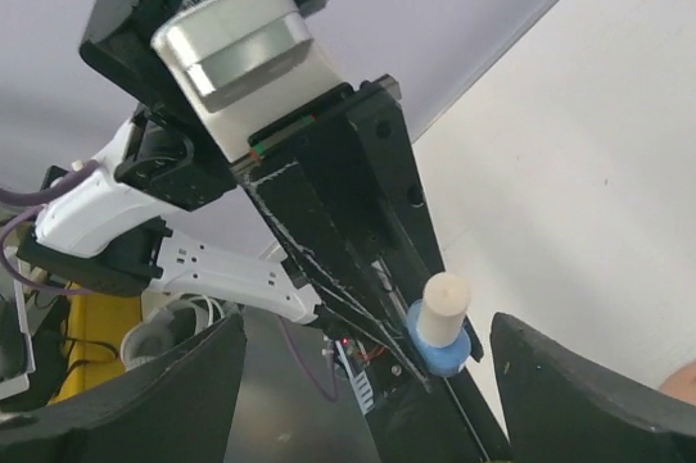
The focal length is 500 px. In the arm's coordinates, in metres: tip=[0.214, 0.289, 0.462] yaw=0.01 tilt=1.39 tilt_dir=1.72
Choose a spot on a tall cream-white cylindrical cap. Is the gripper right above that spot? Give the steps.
Tall cream-white cylindrical cap: at (446, 296)
Going straight down, the gripper lands at: (663, 447)
Offset right in the image ≈ 0.016 m, ignoring height (the point only appears left of the landing spot because of the viewpoint)
Offset up in the image ≈ 0.011 m
Image right, in the arm's axes = (cos(yaw), sin(yaw)) = (cos(0.01), sin(0.01)) = (1.000, 0.010)
Image up, in the arm's axes = (-sin(yaw), cos(yaw)) = (-0.010, 1.000)
Move = offset right × image right + offset up × image up = 0.016 × (1.000, 0.010) + 0.011 × (-0.010, 1.000) = (0.016, 0.011) m
Goal = tip + move = (0.214, 0.289) + (0.016, 0.011) = (0.230, 0.300) m
Distance to move = √(0.016² + 0.011²) = 0.019 m
Lined up (within 0.02 m)? 0.019 < 0.02, so yes
